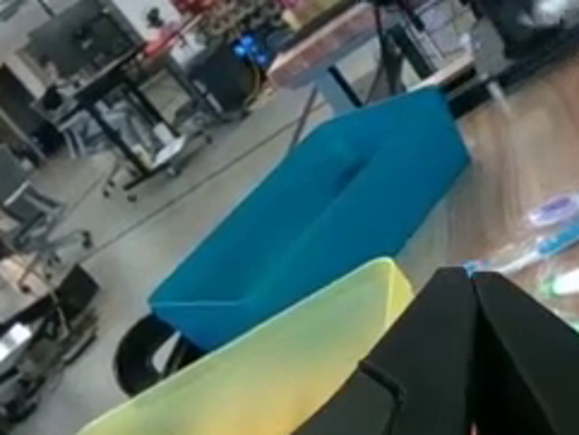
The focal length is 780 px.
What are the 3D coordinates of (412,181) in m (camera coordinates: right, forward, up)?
(0.102, 0.632, 0.030)

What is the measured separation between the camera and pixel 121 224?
5827mm

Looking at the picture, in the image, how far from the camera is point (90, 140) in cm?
565.3

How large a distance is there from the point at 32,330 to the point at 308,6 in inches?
126.28

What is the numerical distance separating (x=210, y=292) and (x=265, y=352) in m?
0.247

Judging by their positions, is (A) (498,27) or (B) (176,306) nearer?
(B) (176,306)

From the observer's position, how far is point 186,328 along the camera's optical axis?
667 mm

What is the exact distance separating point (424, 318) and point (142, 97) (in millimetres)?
5695

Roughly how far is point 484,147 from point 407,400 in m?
0.636

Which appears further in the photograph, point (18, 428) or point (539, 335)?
point (18, 428)

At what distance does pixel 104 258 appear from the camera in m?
5.557

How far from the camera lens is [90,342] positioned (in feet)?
14.456

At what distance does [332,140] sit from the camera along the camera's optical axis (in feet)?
2.634

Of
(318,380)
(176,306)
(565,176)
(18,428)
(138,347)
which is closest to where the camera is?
(318,380)

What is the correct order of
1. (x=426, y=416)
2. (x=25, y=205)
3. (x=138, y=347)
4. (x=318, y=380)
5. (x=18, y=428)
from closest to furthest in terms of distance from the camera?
(x=426, y=416)
(x=318, y=380)
(x=138, y=347)
(x=18, y=428)
(x=25, y=205)

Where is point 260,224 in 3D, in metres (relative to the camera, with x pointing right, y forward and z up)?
(-0.025, 0.775, -0.007)

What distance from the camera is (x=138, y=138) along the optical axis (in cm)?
573.0

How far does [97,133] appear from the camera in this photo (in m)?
5.648

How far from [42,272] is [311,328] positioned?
5091mm

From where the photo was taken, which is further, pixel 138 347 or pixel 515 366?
pixel 138 347

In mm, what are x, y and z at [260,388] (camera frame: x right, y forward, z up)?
(-16, 507, -108)

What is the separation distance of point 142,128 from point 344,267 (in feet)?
17.262

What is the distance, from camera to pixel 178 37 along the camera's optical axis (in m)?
5.415
